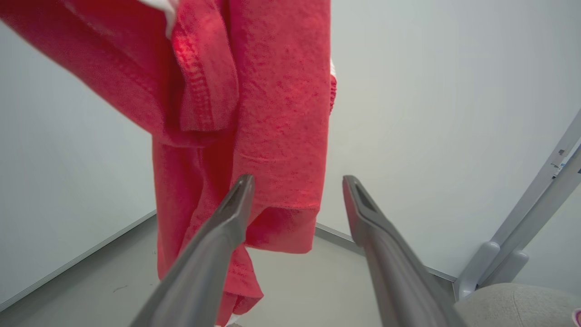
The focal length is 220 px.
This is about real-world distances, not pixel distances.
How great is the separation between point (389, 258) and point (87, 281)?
0.758 meters

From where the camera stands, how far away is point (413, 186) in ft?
1.772

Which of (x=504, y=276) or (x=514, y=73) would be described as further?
(x=504, y=276)

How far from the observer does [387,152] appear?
0.534 meters

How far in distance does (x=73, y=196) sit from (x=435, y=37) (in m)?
0.803

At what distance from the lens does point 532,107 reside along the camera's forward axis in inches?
15.49

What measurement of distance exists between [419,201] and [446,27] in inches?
15.02

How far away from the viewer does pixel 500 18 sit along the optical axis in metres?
0.360

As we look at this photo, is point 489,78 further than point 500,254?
No

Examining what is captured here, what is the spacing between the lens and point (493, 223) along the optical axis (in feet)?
1.624

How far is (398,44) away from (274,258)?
24.66 inches

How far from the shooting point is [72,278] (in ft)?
1.728

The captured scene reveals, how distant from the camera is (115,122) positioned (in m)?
0.491

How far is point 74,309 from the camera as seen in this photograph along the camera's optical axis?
469 millimetres

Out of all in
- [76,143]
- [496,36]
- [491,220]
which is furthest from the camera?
[491,220]

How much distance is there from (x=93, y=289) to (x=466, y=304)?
2.588ft

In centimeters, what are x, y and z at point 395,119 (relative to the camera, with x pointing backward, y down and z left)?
(-50.0, -9.7, -23.9)

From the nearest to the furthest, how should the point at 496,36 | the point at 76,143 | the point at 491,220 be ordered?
the point at 496,36, the point at 76,143, the point at 491,220

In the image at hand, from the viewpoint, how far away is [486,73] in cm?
40.2

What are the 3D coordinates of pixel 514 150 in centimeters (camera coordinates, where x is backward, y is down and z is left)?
(-43.1, -2.4, -45.4)

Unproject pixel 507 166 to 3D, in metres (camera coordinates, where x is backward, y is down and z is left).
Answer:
(-0.446, 0.009, -0.454)

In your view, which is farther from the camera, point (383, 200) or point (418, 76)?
point (383, 200)

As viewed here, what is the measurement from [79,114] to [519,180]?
0.914 metres
